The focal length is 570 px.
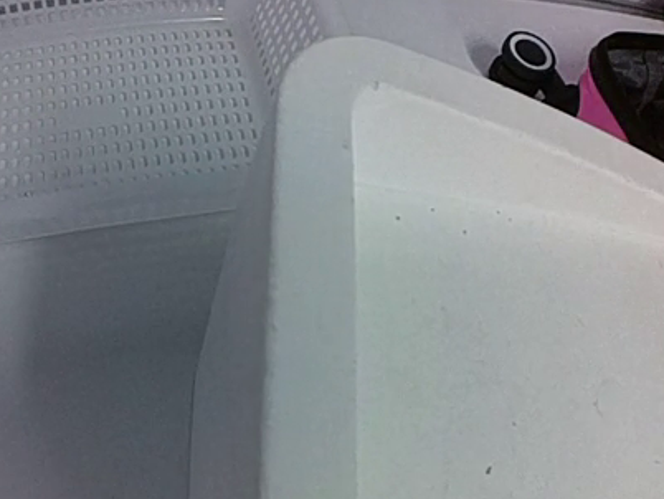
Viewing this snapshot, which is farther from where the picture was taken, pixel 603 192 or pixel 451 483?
pixel 603 192

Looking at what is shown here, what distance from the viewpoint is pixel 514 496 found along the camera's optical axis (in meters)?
0.112

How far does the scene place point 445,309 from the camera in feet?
0.402

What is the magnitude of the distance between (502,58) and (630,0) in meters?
0.438

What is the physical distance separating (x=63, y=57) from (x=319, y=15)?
21.0cm

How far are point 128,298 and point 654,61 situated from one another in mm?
533

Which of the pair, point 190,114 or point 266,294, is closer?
point 266,294

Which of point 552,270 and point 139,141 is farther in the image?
point 139,141

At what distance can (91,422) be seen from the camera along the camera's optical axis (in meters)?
0.300

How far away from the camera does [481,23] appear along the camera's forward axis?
56.8 centimetres

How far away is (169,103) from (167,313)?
16.7 cm

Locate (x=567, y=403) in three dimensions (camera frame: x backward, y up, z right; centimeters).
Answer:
(-12.6, -3.6, 5.8)

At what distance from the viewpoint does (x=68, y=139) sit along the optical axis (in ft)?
1.225

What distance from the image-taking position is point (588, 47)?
0.617 metres

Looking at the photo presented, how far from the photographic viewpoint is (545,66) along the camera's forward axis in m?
0.491

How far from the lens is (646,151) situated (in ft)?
1.298

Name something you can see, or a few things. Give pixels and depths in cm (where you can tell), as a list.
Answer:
- black suitcase wheel (531,57): 49.4 cm
- white mesh basket (58,70)

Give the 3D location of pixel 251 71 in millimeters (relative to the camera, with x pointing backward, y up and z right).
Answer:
(-438, 143, -63)
